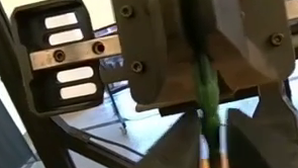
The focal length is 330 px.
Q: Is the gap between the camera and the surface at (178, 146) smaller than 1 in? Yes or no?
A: No.
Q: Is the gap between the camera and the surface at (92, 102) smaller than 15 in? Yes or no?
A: Yes.
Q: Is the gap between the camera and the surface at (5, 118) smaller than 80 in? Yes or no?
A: No.
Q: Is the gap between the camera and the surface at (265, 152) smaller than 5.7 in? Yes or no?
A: Yes.
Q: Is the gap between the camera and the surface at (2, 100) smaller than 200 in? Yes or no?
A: Yes.
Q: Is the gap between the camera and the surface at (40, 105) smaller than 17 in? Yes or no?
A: Yes.
